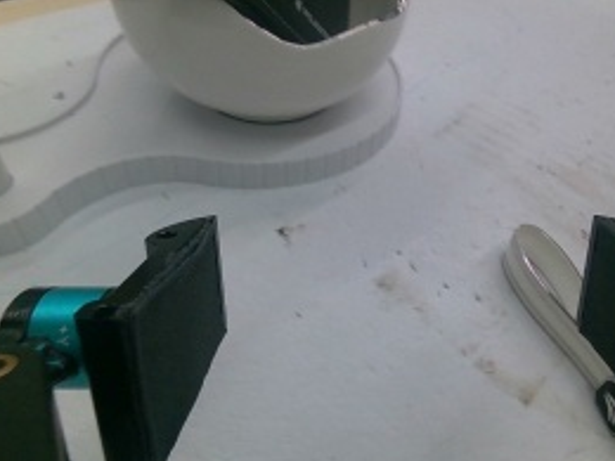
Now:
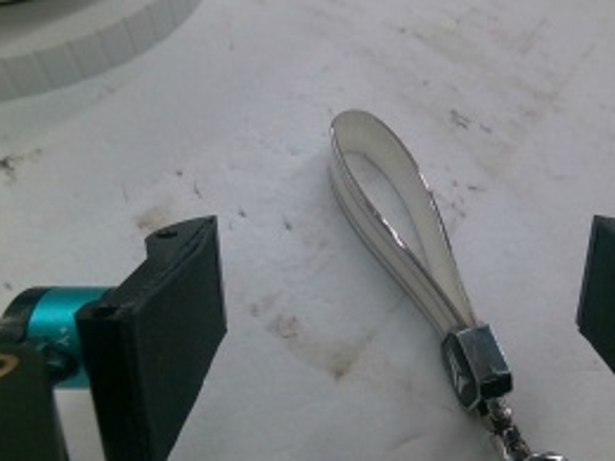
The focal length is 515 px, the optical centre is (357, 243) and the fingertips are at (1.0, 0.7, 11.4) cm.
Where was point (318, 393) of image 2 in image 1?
[513, 413]
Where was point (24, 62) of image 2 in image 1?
[297, 165]
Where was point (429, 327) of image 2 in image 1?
[584, 379]
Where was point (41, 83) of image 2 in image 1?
[299, 179]
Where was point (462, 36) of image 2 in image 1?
[583, 176]
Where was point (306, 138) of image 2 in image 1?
[482, 238]
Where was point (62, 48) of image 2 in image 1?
[321, 158]
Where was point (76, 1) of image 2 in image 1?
[325, 125]
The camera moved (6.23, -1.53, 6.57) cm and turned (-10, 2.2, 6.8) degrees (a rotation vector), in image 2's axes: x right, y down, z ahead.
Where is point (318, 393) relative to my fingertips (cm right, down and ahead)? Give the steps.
In image 1: (513, 413)
Lens distortion: small
With the camera's turn undone = (513, 413) rotated by (10, -2.2, -6.8) degrees = (499, 299)
Disparity in x = 499 - 318 = 181 px
Pixels from centre = 499 - 357 = 142 px
Depth = (focal length * move right - pixels from centre * move ahead) / disparity = (515 * 6.23 - 142 * 6.57) / 181 = (3208.45 - 932.94) / 181 = 2275.51 / 181 = 12.6 cm
Right of the camera = (x - centre x) * depth / focal length = (318 - 357) * 12.6 / 515 = -1.0 cm
Down from the camera = (y - centre y) * depth / focal length = (393 - 243) * 12.6 / 515 = 3.7 cm
Offset = (right, down, depth) - fingertips = (-1.0, 3.7, 12.6) - (1.0, 0.7, 11.4) = (-2.0, 3.0, 1.2) cm
Between the fingers? no
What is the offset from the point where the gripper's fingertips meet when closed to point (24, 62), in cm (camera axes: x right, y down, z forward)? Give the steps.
In image 1: (297, 165)
Lens distortion: small
With the camera's turn undone = (297, 165) rotated by (10, -2.2, -6.8) degrees = (259, 78)
Disparity in x = 259 - 24 = 235 px
Pixels from centre = 259 - 357 = -98 px
Depth = (focal length * move right - pixels from centre * move ahead) / disparity = (515 * 6.23 - (-98) * 6.57) / 235 = (3208.45 - (-643.86)) / 235 = 3852.31 / 235 = 16.4 cm
Right of the camera = (x - centre x) * depth / focal length = (24 - 357) * 16.4 / 515 = -10.6 cm
Down from the camera = (y - centre y) * depth / focal length = (62 - 243) * 16.4 / 515 = -5.8 cm
Offset = (right, down, depth) - fingertips = (-10.6, -5.8, 16.4) - (1.0, 0.7, 11.4) = (-11.6, -6.5, 5.0) cm
Between the fingers? no
